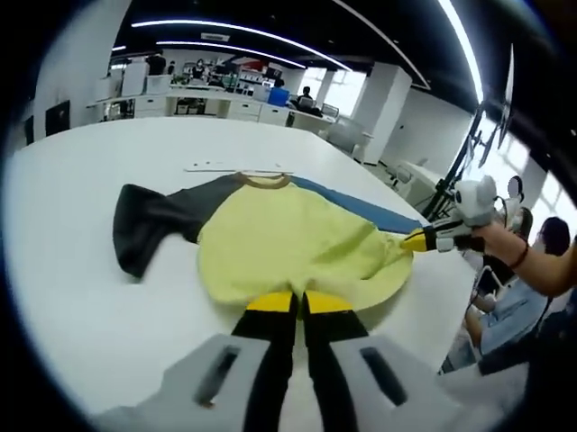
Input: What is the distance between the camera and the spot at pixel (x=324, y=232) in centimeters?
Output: 32.3 cm
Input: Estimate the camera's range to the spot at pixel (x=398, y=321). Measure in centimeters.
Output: 22.6 cm
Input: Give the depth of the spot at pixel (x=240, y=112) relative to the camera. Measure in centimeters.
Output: 197.7 cm
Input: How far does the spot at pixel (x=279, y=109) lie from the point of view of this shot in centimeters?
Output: 217.8 cm
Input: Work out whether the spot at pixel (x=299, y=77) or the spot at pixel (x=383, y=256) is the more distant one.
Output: The spot at pixel (x=299, y=77)
